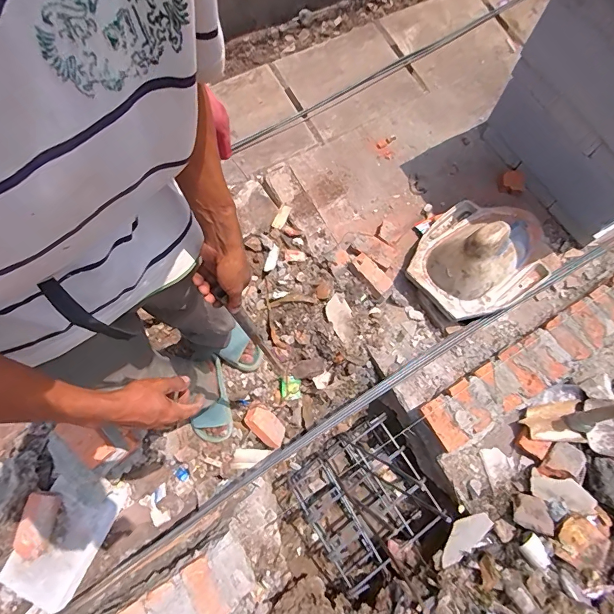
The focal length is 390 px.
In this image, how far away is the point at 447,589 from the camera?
1.106m

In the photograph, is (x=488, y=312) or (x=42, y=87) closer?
(x=42, y=87)

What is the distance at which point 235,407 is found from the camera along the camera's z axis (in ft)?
4.295

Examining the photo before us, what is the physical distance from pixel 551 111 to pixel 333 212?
77.9 centimetres

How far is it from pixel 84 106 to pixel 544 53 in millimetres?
1444

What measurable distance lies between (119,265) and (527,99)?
142.9 centimetres

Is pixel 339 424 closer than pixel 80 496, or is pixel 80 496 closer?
pixel 80 496

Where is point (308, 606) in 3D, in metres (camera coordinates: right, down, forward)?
(0.004, 0.878, 1.148)

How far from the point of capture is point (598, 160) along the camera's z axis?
122.9 centimetres

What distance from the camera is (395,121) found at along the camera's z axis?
160.0 cm

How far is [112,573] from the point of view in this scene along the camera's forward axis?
4.050ft

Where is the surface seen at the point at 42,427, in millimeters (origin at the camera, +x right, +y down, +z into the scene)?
(-839, 382, 1243)

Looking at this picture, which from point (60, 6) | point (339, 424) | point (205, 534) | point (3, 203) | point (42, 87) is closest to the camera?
point (60, 6)

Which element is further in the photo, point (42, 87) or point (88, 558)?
point (88, 558)

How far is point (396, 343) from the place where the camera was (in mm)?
1355

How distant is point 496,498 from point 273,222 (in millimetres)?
1194

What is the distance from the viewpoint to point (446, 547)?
117.4 cm

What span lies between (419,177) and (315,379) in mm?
900

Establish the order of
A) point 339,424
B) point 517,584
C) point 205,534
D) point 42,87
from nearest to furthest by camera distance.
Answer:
point 42,87 → point 517,584 → point 205,534 → point 339,424

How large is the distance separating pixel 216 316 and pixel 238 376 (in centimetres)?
54.1

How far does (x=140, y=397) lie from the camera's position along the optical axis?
20.87 inches

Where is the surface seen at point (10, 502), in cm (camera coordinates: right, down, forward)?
(-81.7, 53.9, 107.9)

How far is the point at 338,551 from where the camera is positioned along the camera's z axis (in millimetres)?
1349
